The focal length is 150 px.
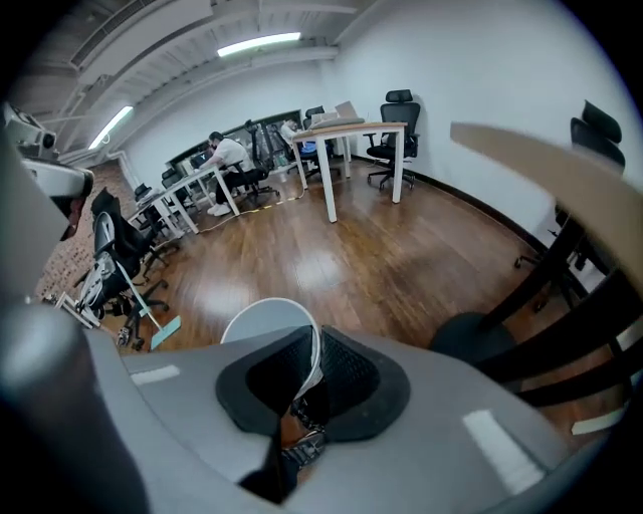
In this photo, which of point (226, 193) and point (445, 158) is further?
point (226, 193)

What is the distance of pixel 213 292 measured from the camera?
901 millimetres

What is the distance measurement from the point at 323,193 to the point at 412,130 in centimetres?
127.2

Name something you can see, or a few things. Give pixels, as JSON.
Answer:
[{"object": "paper cup", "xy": [263, 320]}]

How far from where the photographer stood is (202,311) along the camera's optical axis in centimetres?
79.7

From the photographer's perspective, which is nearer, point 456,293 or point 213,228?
point 456,293

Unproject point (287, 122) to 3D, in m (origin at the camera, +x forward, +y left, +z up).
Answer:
(2.155, 0.588, 2.315)

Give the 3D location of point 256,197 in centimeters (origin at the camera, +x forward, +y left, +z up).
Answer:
(186.2, 86.1, 74.6)

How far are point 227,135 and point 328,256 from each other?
11.467 ft

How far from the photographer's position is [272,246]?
3.758 ft

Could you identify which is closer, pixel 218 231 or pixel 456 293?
pixel 456 293

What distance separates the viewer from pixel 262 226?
141.3 cm

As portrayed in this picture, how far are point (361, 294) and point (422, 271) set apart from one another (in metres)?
0.370

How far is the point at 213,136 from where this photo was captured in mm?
1263

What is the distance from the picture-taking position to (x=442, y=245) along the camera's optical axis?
82.1 cm

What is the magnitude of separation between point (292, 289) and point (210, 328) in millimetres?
550

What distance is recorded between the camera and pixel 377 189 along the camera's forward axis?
1560mm

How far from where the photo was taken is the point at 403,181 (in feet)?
5.390
